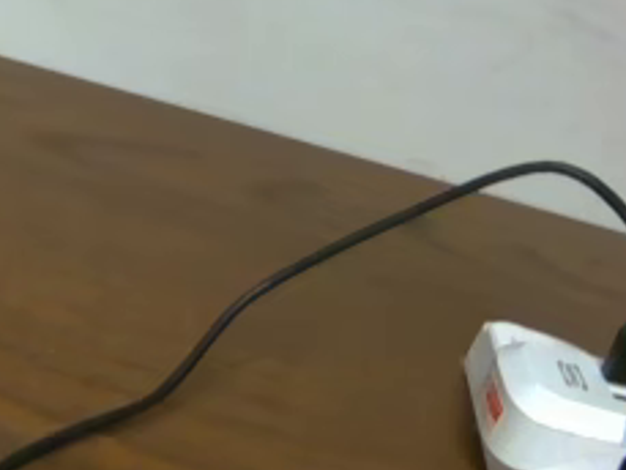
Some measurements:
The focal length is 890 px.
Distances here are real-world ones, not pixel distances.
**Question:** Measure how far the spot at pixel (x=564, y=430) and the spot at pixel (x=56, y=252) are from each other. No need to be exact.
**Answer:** Somewhere around 23 centimetres.

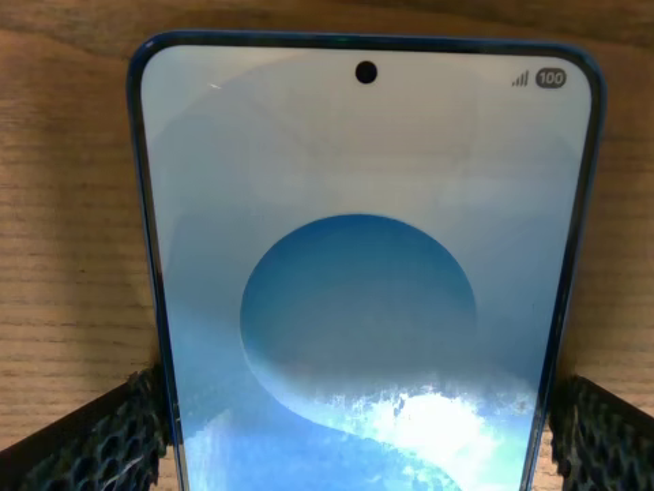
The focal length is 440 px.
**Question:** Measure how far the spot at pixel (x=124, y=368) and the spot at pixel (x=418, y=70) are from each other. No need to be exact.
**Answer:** Somewhere around 9 centimetres.

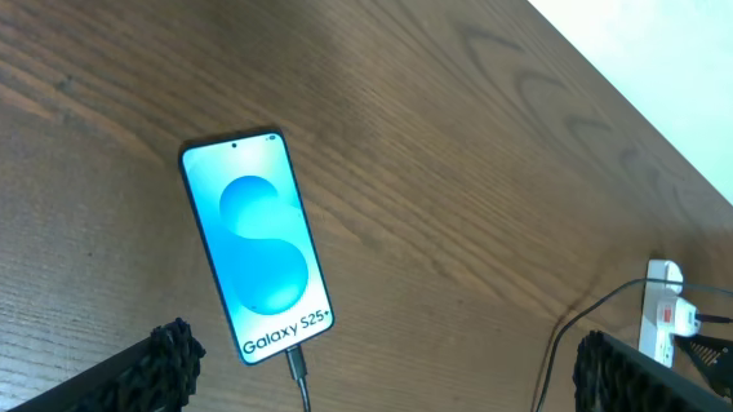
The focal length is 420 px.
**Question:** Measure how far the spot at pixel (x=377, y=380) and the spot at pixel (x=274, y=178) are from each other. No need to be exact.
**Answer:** Somewhere around 19 centimetres.

